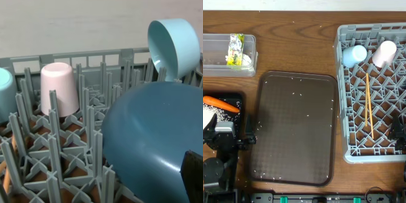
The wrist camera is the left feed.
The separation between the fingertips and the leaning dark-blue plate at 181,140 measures 13.8 cm.
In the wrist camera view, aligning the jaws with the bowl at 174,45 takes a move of 14.4 cm right and 1.8 cm up.
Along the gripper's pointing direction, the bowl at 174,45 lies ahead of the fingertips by 24.1 cm.
